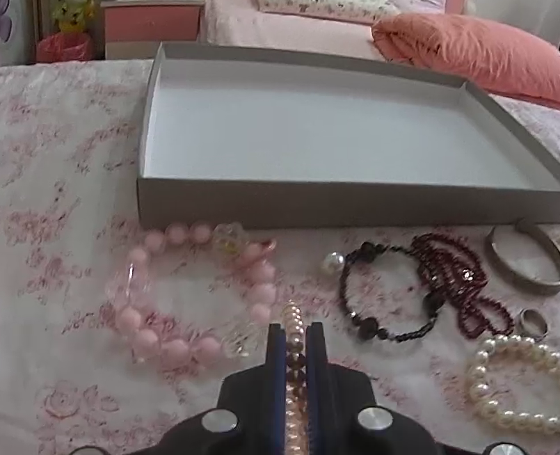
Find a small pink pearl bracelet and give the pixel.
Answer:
(294,409)

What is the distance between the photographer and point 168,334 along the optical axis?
7.13 inches

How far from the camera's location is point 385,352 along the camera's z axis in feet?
0.626

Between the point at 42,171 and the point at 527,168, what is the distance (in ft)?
1.296

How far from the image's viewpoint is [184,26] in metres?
1.747

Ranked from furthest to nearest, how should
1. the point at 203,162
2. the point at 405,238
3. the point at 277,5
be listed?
the point at 277,5 → the point at 203,162 → the point at 405,238

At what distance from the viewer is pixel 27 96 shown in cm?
32.4

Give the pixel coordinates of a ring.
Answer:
(534,322)

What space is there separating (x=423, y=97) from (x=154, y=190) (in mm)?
324

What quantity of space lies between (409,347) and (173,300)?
115 millimetres

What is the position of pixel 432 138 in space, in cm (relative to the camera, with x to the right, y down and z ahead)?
(13.6, -8.0, 36.0)

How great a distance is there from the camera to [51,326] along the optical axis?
0.562 ft

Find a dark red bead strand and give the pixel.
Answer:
[465,284]

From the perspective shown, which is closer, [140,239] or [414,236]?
[140,239]

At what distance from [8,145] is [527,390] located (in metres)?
0.368

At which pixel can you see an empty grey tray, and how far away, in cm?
(353,200), 23.6 cm

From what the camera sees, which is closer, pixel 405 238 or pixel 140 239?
pixel 140 239

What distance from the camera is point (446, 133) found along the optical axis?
0.375 m

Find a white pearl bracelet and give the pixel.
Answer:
[531,388]

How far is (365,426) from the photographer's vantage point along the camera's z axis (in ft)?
0.223

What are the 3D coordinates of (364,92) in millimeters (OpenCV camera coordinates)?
(83, -134, 403)

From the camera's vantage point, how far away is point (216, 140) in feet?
0.984

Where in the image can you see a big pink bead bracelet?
(193, 294)
